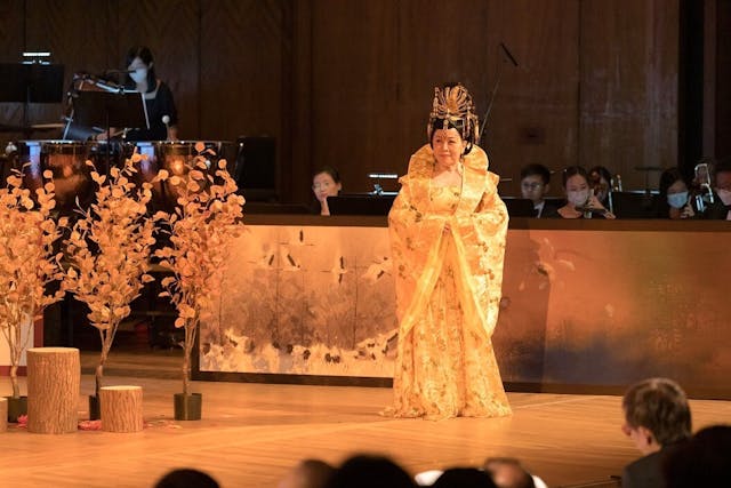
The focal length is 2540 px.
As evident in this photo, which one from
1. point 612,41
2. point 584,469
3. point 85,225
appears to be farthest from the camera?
point 612,41

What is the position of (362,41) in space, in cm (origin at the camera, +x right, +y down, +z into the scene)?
(-2, -163, 2050)

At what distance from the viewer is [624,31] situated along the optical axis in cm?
1958

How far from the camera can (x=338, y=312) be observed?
14.4 m

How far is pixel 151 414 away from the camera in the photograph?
12.5m

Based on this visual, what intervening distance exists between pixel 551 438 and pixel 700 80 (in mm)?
8693

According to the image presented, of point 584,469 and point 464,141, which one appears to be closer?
point 584,469

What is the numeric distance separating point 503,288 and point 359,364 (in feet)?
3.16

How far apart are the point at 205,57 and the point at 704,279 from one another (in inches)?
328

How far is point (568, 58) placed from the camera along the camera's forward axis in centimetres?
1982

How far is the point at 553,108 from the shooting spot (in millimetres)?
19854

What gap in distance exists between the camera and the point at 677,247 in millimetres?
13680

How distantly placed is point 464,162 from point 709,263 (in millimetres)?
1811

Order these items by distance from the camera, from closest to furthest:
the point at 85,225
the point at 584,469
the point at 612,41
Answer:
the point at 584,469 < the point at 85,225 < the point at 612,41

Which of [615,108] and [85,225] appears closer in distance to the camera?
[85,225]

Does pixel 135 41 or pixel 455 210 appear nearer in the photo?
pixel 455 210

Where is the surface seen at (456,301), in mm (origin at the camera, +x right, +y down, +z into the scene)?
(445, 280, 12443)

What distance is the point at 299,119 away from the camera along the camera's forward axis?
68.0 feet

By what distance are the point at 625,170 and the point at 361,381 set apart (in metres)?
5.84

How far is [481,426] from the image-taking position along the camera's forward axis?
11.9 meters

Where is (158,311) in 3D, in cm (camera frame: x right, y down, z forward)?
(-132, 43, 1614)

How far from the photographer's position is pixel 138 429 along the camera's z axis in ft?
38.1

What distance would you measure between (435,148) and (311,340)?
2320 millimetres
